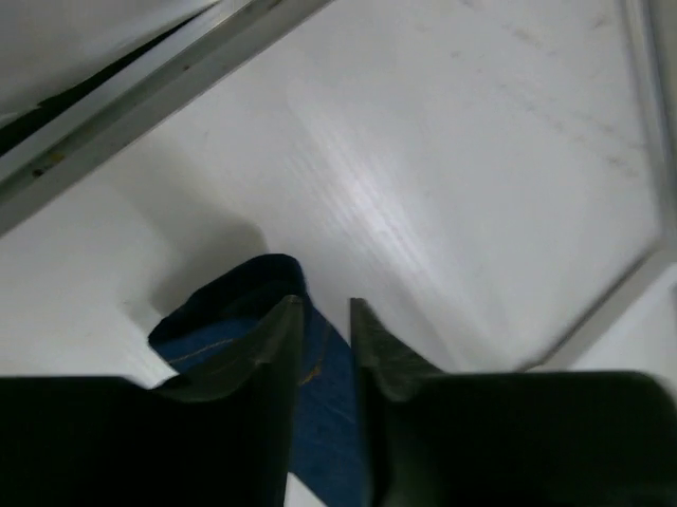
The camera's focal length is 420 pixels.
Question: Identify the one closer to the camera: pixel (286, 437) or pixel (99, 351).
Answer: Pixel (286, 437)

Question: In this picture, how far from the camera is the blue hem located at (227, 317)?
Answer: 237 millimetres

Question: What's the camera depth reading for pixel (299, 102)?
Answer: 226 millimetres

Question: Depth estimate for pixel (410, 130), please.
Answer: 253 millimetres

